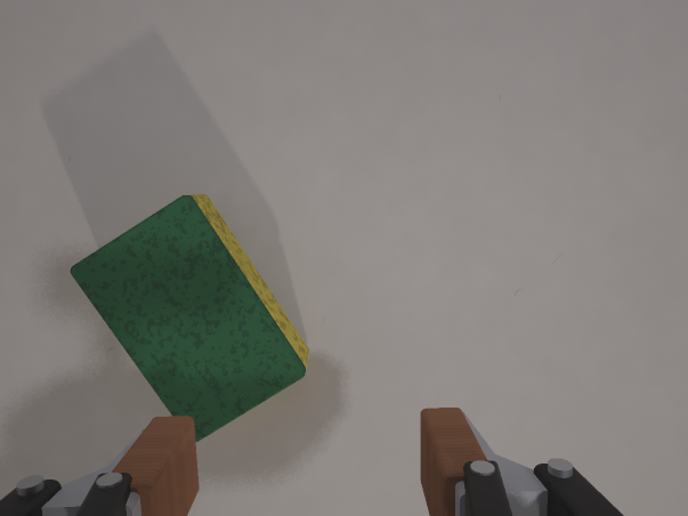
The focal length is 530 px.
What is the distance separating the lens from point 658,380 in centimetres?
26.1

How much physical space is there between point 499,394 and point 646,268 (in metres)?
0.094

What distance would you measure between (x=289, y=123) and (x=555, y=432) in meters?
0.200

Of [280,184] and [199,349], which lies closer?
[199,349]

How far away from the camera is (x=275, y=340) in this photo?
8.74 inches

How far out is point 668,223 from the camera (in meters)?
0.250

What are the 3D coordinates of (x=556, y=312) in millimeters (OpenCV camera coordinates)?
(104, 26, 255)

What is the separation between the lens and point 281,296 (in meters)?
0.253

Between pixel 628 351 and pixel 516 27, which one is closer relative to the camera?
pixel 516 27

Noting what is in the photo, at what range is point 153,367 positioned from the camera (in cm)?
22.3

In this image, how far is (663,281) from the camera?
25.4 cm

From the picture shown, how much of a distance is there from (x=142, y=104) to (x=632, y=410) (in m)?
0.279

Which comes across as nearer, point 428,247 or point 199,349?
point 199,349

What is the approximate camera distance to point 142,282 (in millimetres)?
218

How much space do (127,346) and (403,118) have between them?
0.157m

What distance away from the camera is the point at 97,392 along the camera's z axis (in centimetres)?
25.8

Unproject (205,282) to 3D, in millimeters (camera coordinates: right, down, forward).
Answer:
(-57, 10, 218)
